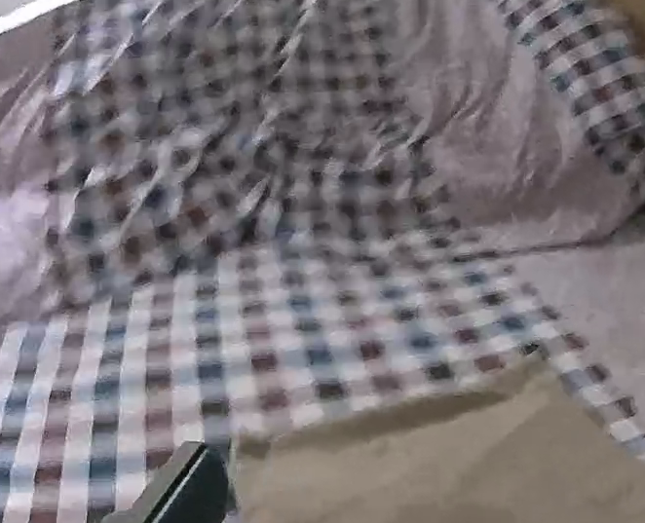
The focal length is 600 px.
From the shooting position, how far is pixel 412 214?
77.2 centimetres

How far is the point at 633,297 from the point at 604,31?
0.42 metres

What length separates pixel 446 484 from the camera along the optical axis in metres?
0.38

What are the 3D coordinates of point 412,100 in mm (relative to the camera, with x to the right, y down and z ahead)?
(132, -248, 896)

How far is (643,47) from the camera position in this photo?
99.7cm

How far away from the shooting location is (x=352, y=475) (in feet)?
1.28

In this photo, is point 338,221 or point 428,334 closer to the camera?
point 428,334

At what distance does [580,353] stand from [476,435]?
17.6 centimetres

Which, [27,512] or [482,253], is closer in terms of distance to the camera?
[27,512]

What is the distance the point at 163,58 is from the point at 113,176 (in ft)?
0.68

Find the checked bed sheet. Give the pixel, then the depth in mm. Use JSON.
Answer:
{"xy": [100, 404], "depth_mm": 500}

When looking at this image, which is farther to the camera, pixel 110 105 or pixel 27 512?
pixel 110 105

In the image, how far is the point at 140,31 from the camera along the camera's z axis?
82.4 cm

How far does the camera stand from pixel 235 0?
0.90m

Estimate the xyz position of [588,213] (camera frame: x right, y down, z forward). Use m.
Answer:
(0.357, -0.067, 0.756)

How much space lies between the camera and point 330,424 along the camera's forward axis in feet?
1.46

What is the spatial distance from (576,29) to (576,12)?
3.3 centimetres

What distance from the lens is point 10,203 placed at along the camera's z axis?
71.8cm
